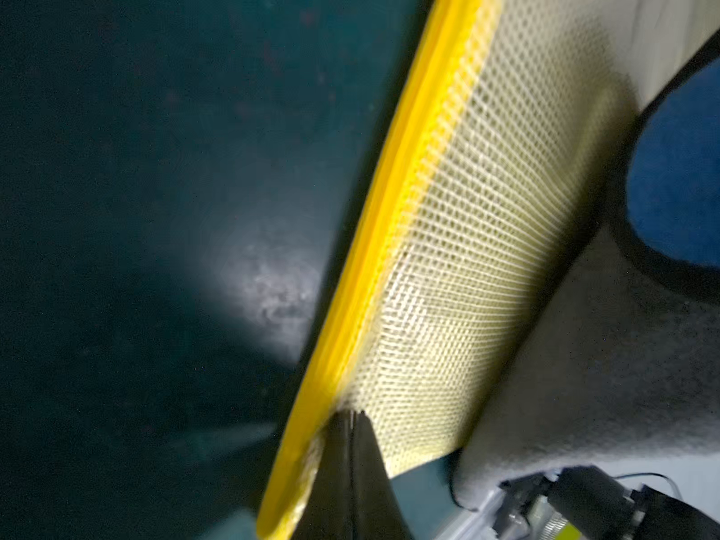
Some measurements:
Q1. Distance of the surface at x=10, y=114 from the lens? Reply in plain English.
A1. I'd estimate 1.5 inches.

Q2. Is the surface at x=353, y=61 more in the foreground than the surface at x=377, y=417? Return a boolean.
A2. True

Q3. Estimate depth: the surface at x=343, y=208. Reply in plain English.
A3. Somewhere near 2.8 inches.

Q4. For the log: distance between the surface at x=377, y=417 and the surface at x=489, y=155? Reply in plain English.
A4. I get 3.5 inches.

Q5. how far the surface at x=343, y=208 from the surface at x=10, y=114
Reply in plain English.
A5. Somewhere around 2.1 inches.

